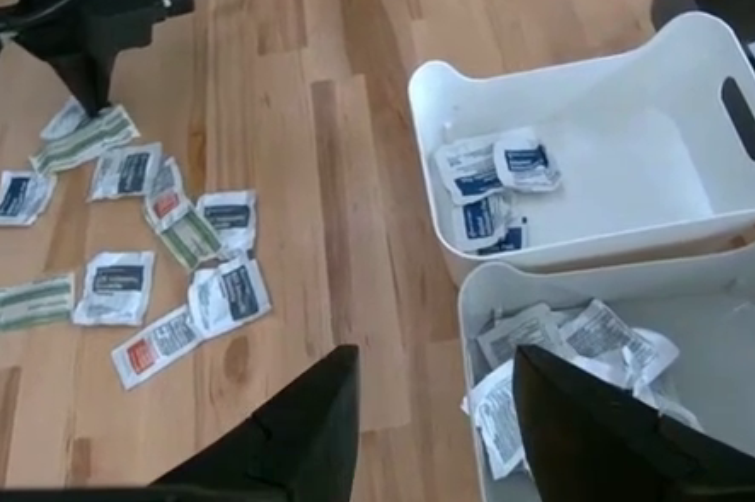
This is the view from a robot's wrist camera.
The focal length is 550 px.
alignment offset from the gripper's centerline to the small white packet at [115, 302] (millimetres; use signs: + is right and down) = -206, 101
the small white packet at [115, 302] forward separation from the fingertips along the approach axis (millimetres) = 258
